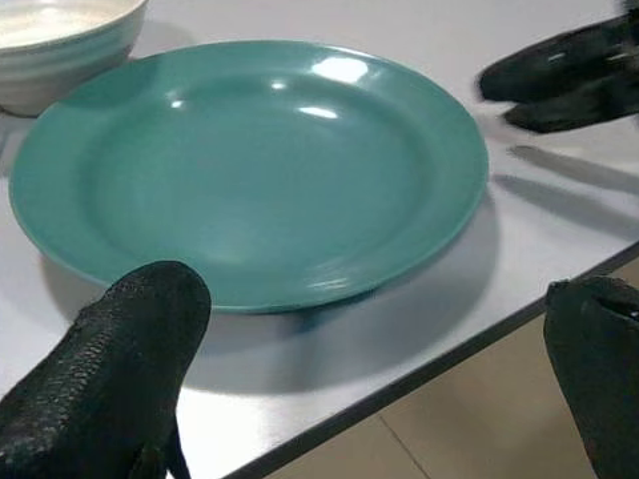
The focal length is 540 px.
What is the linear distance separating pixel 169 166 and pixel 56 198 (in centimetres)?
6.0

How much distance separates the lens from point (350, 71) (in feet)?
1.059

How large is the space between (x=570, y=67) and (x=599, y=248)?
88mm

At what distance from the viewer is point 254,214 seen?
261 millimetres

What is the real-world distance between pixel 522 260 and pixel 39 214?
0.706 feet

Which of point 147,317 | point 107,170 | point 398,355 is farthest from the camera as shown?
point 107,170

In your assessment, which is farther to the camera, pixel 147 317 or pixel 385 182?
pixel 385 182

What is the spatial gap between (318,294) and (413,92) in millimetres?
155

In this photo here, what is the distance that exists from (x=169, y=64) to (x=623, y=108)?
0.245m

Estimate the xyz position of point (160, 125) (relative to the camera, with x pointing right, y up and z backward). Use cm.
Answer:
(-8.8, 6.3, -30.1)

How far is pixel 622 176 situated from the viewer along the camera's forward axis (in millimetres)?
302

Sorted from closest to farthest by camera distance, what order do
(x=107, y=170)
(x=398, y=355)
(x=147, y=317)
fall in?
1. (x=147, y=317)
2. (x=398, y=355)
3. (x=107, y=170)

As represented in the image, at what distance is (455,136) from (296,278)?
122mm

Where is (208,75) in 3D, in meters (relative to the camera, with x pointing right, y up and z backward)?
(-0.066, 0.098, -0.322)

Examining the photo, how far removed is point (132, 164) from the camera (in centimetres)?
27.7

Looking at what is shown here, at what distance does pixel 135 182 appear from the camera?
26.8 cm

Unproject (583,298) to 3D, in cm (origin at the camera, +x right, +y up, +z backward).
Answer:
(4.4, -1.0, -8.9)

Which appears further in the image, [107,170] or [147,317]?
[107,170]

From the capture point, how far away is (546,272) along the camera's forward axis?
24.8 centimetres

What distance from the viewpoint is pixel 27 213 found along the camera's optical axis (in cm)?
22.1

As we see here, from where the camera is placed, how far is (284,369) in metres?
0.207

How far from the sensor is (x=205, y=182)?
0.905 feet

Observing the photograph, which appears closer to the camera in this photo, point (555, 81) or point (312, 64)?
point (555, 81)
